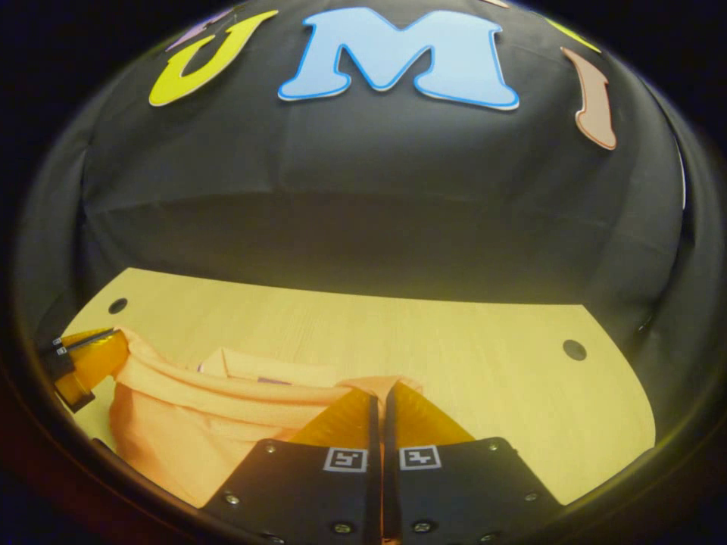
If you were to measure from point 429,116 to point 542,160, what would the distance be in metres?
0.190

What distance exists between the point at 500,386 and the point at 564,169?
38.5 cm

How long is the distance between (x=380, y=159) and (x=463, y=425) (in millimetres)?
373

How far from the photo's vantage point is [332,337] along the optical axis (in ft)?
0.998

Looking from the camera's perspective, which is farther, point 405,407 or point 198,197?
point 198,197

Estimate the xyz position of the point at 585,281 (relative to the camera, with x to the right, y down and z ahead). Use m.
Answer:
(0.457, 0.016, 0.345)

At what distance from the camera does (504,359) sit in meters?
0.264

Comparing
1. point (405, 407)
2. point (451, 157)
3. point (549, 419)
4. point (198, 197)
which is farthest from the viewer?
point (198, 197)

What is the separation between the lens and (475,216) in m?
0.318

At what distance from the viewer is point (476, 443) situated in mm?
58

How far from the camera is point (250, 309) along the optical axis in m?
0.339

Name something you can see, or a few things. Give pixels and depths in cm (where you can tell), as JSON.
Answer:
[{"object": "shirt", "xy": [197, 424]}, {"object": "table", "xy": [469, 363], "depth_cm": 26.5}, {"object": "collar", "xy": [257, 368], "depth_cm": 24.6}]

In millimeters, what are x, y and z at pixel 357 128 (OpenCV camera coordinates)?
(-12, -217, 269)

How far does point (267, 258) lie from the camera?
0.372 metres

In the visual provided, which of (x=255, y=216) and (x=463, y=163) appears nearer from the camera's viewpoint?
(x=463, y=163)

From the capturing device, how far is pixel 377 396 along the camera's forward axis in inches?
4.62

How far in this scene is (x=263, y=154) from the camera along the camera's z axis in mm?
291

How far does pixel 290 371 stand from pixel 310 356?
34 mm
